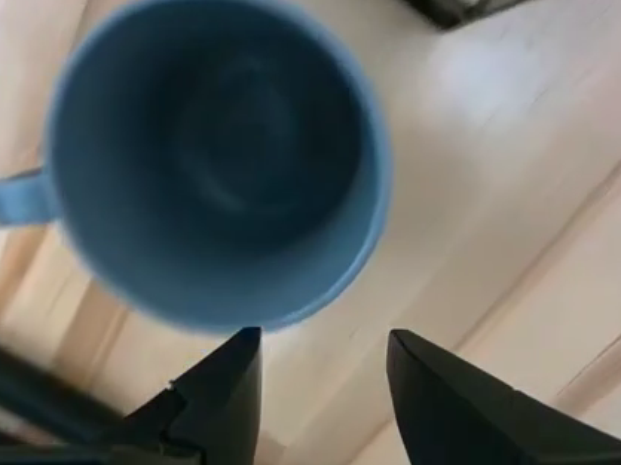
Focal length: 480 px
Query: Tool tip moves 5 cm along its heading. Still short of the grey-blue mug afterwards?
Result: yes
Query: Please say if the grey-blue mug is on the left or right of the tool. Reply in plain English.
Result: Should be left.
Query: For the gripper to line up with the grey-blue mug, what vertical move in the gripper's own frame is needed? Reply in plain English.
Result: Target offset 3.0 cm up.
